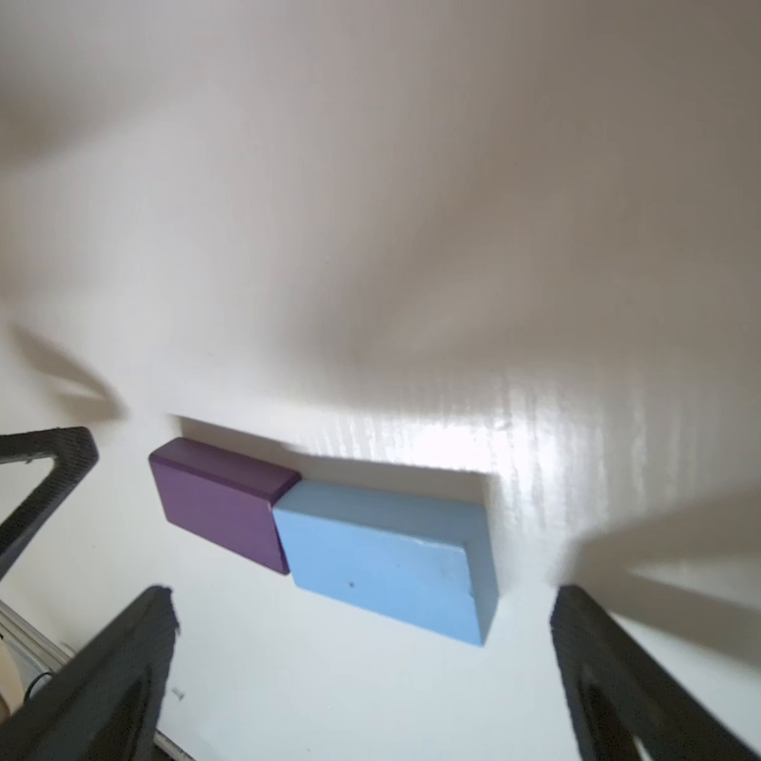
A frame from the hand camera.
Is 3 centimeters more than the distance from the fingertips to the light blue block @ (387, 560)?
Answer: yes
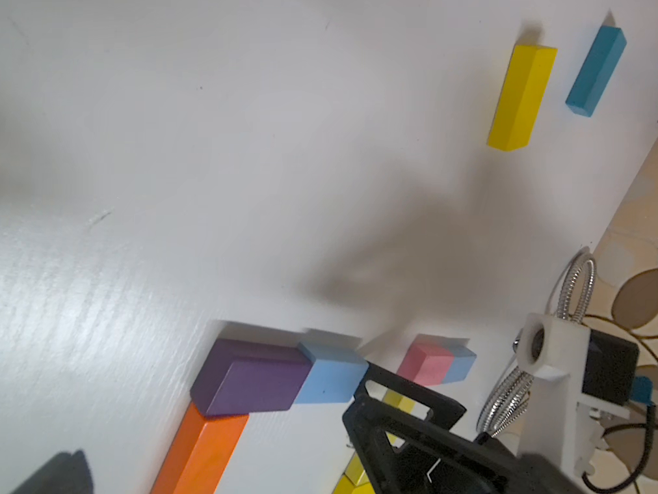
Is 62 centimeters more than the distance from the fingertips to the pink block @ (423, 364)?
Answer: yes
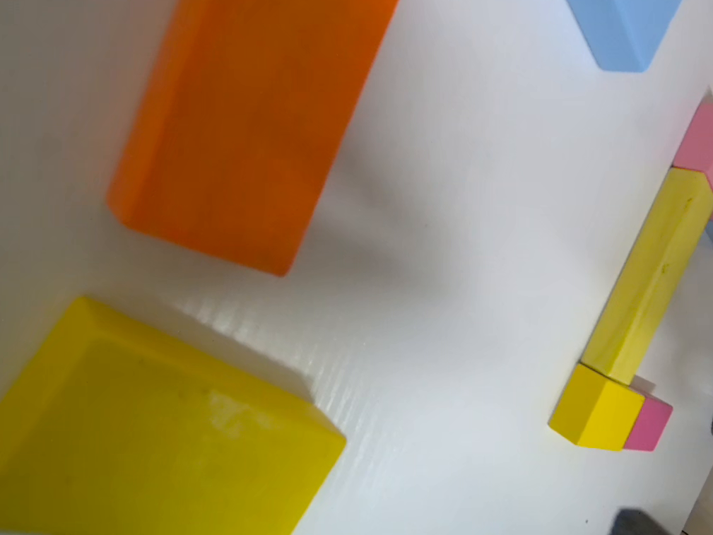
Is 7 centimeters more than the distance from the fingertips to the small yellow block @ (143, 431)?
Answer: yes
